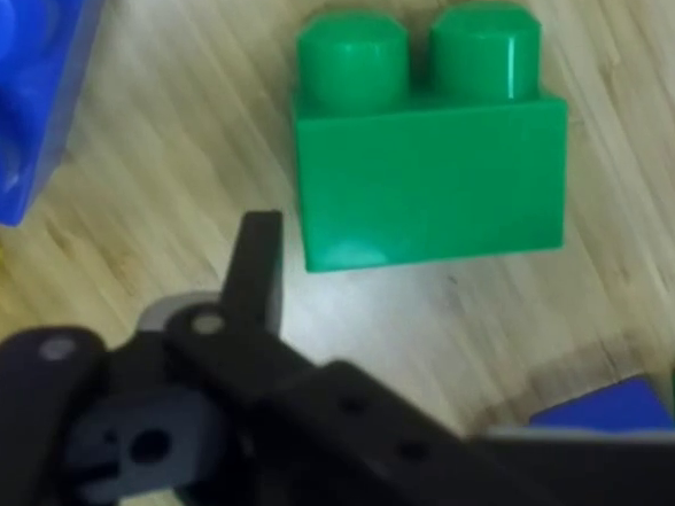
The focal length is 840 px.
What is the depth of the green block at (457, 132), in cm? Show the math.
Actual span ≈ 6.2 cm
Endpoints: (294, 144), (566, 125)
Span in pixels = √((566 − 294)² + (144 − 125)²) = 273 px
Distance from the camera = focal length × actual span / span in pixels = 840 × 6.2 / 273 = 19.1 cm
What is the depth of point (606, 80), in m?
0.223
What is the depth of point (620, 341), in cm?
24.9
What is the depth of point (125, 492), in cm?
11.4
